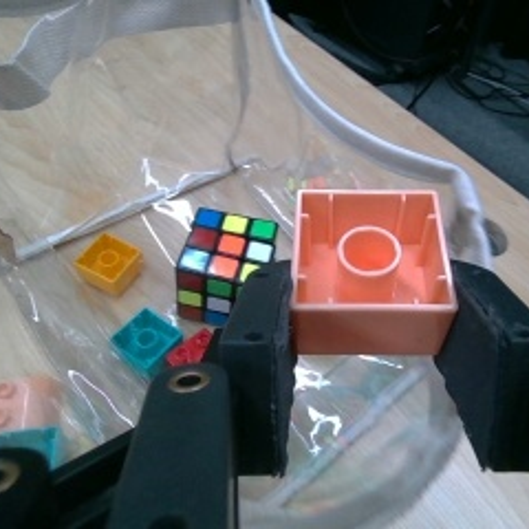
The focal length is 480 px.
farther object (the colour cube | the bag): colour cube
the yellow block located at (x=106, y=263) physical width (centimetres): 3.8
the teal block located at (x=146, y=338)_width (centimetres): 3.4
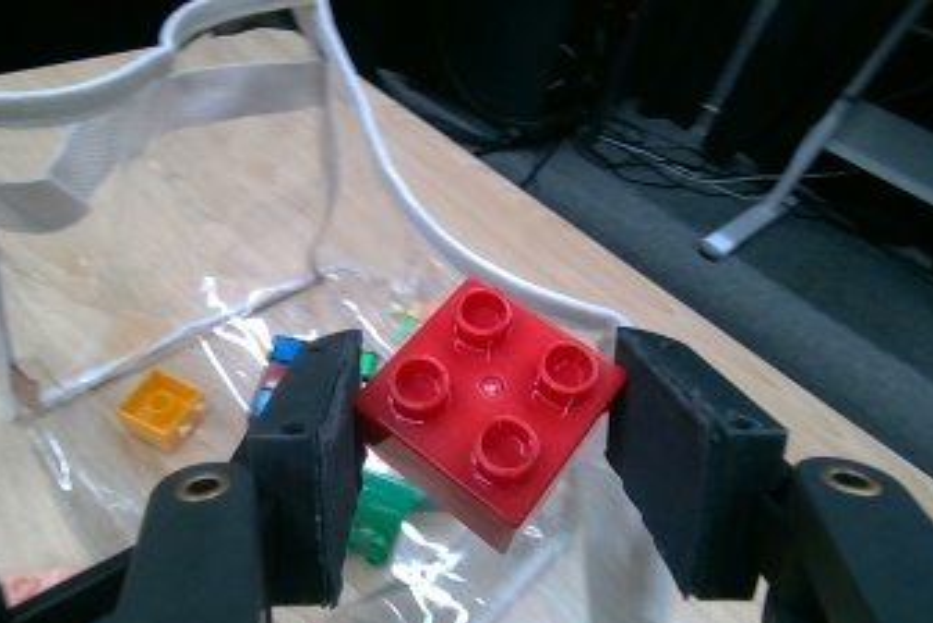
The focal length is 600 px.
farther object (the red four-stud brick located at (x=488, y=402) | the bag): bag
the orange brick located at (x=159, y=405) physical width (centimetres): 3.7
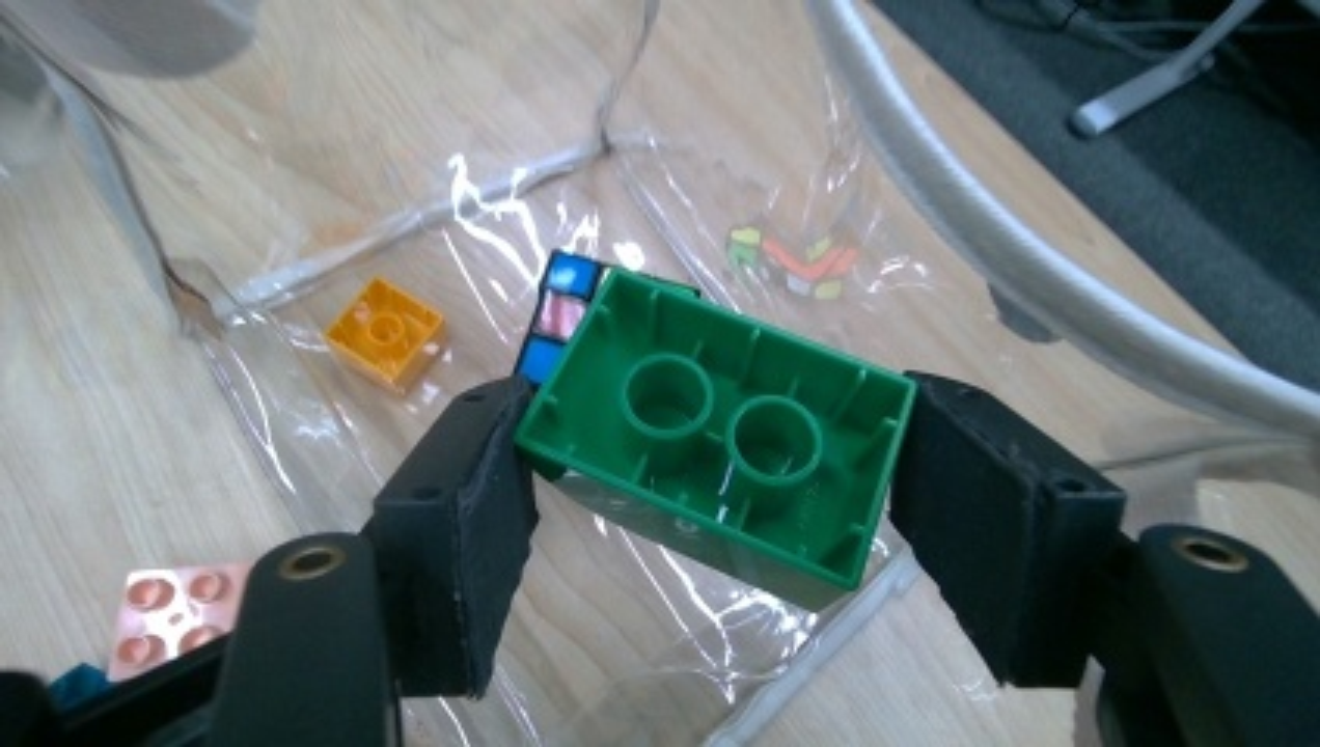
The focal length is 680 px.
farther object (the orange brick located at (x=387, y=331) | the pink brick located at (x=169, y=608)): orange brick
